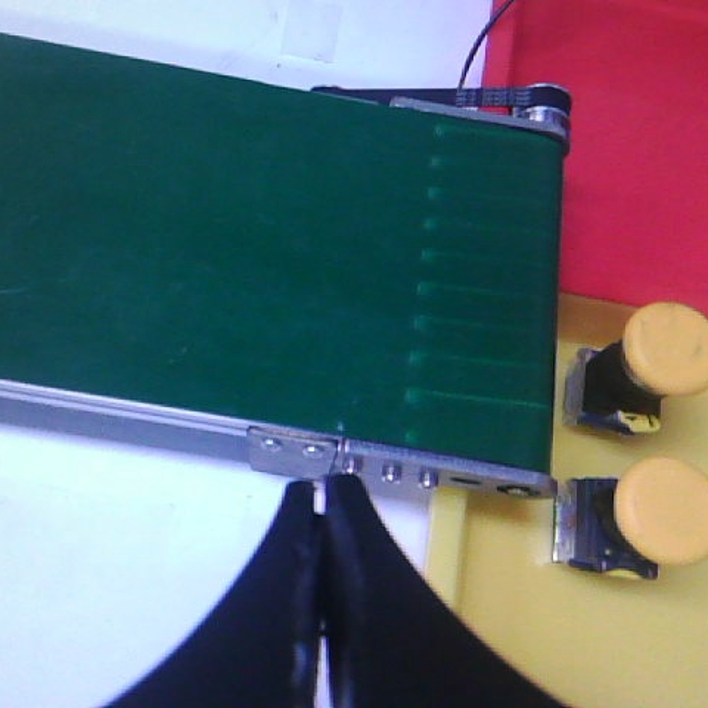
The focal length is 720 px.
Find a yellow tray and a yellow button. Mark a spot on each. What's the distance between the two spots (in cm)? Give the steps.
Yellow tray: pixel (704, 634), depth ~ 30.9 cm
Yellow button: pixel (668, 505), depth ~ 25.0 cm
Gap across the image ~ 8.1 cm
Depth gap = 30.9 - 25.0 = 5.9 cm
Straight-line distance = sqrt(gap across the image**2 + depth gap**2) = sqrt(8.1**2 + 5.9**2) = 10.0 cm
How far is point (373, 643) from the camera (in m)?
0.071
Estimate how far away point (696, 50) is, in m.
0.428
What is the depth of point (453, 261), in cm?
28.6
